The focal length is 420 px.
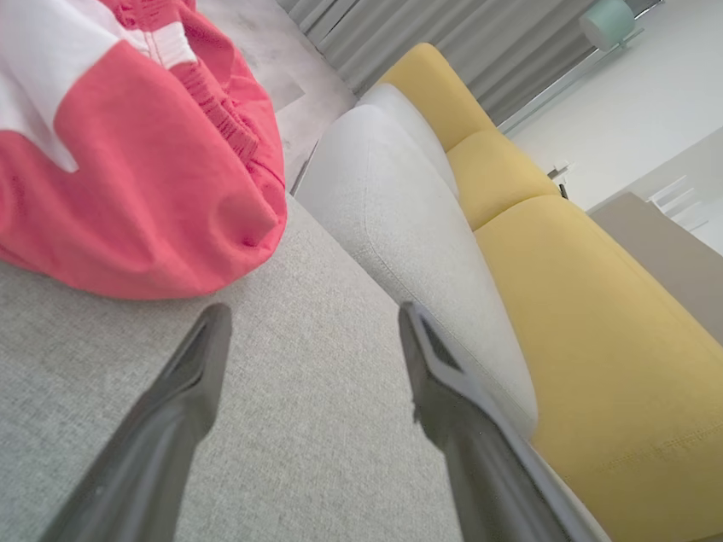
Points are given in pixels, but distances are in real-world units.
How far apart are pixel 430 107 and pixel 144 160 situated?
111.71 inches

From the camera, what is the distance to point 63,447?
0.126 meters

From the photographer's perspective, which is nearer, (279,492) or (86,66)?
(86,66)

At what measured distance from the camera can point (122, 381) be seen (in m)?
0.153

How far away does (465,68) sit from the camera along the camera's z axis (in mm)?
3408

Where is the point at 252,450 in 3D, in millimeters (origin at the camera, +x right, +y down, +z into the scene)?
(-50, 82, 183)

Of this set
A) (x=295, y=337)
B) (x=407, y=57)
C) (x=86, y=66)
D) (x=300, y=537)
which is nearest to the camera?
(x=86, y=66)

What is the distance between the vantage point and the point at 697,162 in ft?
5.831

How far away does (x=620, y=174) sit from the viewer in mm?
1955

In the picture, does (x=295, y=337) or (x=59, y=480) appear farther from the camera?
(x=295, y=337)

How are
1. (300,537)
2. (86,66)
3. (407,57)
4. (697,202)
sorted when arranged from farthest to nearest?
(407,57) > (697,202) > (300,537) > (86,66)

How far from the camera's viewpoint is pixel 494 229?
1.676 meters

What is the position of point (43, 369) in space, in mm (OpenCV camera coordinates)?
(-112, 35, 133)

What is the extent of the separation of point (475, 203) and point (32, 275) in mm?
1894

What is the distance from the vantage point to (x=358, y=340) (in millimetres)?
316

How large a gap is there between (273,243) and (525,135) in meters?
3.162

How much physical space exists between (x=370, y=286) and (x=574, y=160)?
7.524 ft

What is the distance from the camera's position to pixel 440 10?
10.576 feet

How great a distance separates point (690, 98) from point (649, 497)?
196.3 cm

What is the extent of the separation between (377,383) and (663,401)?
72.7 centimetres

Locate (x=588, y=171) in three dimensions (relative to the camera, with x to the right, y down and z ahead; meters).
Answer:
(1.090, -0.482, 2.148)

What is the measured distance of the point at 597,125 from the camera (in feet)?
7.941
